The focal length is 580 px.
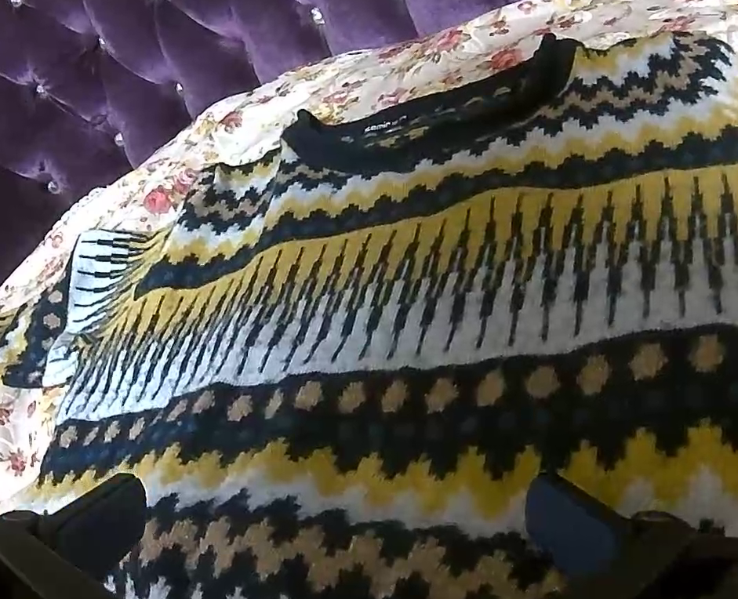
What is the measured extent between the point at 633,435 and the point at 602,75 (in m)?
0.195

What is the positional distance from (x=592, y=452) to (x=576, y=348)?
3.5cm

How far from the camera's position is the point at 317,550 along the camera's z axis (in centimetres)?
14.3

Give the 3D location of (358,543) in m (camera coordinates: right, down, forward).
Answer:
(-0.002, 0.062, 0.140)

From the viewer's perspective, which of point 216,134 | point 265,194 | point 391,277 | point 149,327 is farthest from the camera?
point 216,134

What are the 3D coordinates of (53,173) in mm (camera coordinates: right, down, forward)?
(-380, -160, 631)

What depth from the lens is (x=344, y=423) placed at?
18.4 centimetres

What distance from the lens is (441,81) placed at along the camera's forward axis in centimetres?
35.3

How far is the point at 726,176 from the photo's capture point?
0.174m

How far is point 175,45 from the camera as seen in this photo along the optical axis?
557 mm

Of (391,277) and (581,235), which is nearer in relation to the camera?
(581,235)

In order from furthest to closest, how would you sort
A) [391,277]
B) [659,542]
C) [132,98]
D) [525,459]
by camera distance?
1. [132,98]
2. [391,277]
3. [525,459]
4. [659,542]

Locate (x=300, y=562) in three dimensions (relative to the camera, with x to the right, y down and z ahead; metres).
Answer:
(-0.017, 0.068, 0.141)

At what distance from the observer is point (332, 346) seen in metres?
0.215

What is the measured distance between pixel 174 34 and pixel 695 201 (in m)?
0.547

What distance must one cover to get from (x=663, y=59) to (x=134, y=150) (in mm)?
580

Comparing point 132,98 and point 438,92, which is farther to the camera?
point 132,98

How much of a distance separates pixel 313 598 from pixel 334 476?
4.1cm

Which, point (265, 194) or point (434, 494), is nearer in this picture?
point (434, 494)

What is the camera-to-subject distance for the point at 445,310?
20.0 cm

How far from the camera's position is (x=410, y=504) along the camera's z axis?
14.8 centimetres

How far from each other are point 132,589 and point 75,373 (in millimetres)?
172

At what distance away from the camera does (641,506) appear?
0.114 meters
